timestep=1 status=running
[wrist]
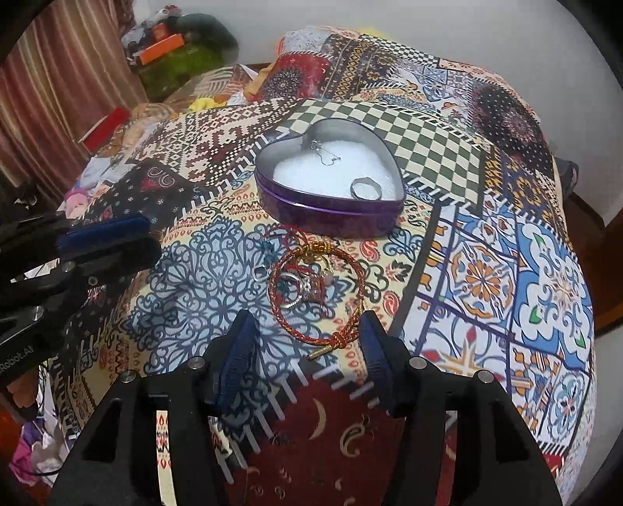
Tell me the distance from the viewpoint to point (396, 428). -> The camera is 8.4 cm from point (396, 428).
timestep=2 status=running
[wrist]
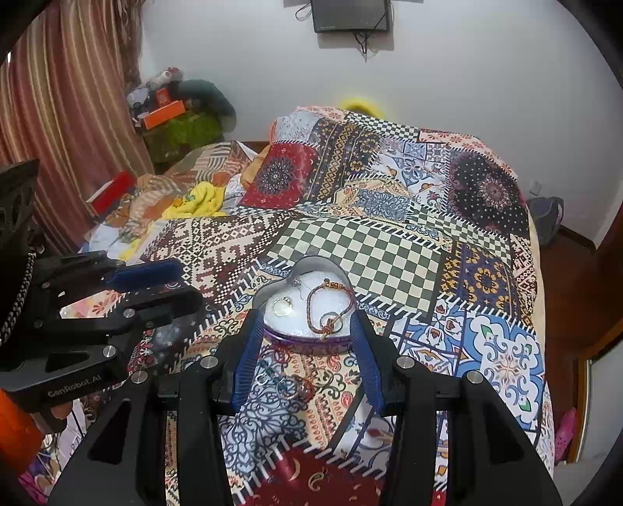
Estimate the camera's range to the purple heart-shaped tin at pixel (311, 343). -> The purple heart-shaped tin at pixel (311, 343) sits about 19.9 cm away.
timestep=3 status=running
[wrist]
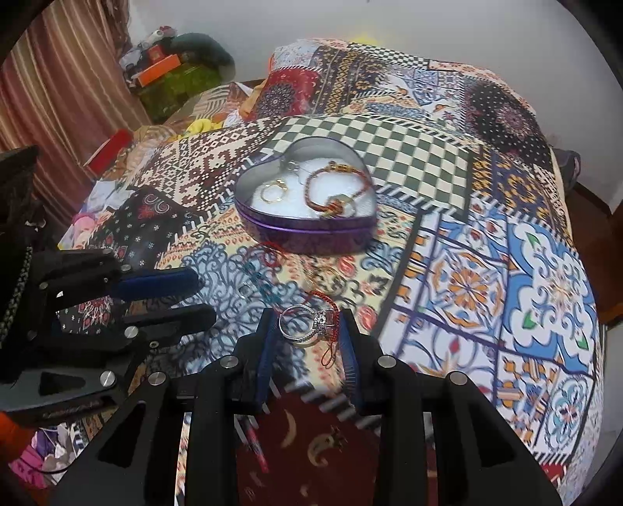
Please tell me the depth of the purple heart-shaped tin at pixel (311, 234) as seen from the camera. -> Around 14.5 cm.
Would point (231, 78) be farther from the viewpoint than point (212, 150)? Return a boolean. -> True
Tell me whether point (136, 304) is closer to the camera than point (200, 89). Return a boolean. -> True
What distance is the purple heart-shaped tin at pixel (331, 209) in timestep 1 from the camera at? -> It's roughly 13.6 cm from the lens.
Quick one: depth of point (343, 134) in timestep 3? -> Around 22.3 cm.
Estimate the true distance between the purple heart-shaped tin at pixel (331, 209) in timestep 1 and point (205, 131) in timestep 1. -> Somewhere around 20.8 cm.
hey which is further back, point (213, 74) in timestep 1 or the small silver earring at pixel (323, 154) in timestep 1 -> Point (213, 74) in timestep 1, by depth.
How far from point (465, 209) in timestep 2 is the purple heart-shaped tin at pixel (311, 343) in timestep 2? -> Around 48.6 cm, point to point.
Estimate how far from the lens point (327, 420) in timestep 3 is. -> About 9.6 cm.
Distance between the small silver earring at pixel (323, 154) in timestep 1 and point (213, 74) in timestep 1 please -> It's about 105.2 cm.
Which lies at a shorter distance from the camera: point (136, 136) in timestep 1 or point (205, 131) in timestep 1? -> Point (205, 131) in timestep 1 is closest.
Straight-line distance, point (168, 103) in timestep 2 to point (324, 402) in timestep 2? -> That's roughly 166.7 cm.
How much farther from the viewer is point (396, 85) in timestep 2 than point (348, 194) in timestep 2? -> Depth difference is 49.7 cm.
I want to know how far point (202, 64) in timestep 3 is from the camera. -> Approximately 109.4 cm.
